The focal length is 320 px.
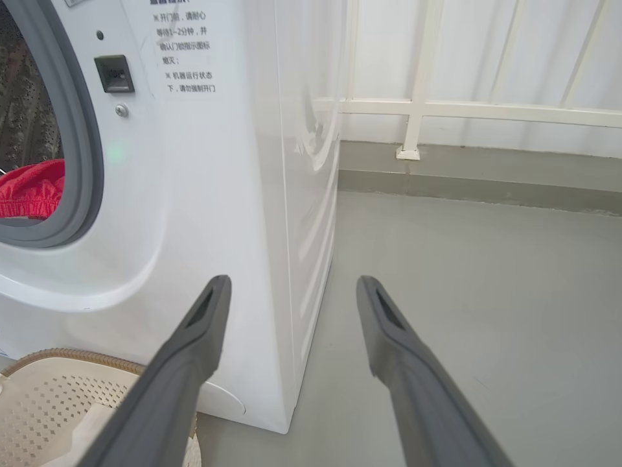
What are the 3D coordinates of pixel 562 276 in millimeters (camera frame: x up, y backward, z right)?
(-101, -765, 585)

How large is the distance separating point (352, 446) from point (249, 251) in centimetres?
38.3

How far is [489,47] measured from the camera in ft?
3.374

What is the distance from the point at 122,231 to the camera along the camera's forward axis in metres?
0.285

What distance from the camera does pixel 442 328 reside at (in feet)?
2.083

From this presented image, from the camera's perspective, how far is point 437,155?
1173mm

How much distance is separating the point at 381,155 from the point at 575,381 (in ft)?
2.783

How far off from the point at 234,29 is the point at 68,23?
0.122 meters

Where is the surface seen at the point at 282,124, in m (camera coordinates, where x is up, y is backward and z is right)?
(0.079, -0.236, -0.022)

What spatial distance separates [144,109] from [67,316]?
0.311 m

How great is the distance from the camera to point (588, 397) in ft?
1.697

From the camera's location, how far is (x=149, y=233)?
0.276m

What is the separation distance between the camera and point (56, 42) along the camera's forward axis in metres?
0.198

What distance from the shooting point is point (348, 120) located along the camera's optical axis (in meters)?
1.237

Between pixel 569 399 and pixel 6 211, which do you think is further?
pixel 569 399

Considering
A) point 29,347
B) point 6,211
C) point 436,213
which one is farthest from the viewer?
point 436,213

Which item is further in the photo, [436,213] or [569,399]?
[436,213]

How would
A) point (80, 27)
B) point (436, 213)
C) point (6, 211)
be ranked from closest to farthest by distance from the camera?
point (80, 27) → point (6, 211) → point (436, 213)

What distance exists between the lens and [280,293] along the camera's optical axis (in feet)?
0.950

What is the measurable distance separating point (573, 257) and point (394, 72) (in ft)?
2.476

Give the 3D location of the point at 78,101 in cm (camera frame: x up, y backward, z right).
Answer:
(9.5, -21.7, -16.7)

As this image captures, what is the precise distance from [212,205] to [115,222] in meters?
0.125

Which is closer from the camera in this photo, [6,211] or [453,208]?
[6,211]
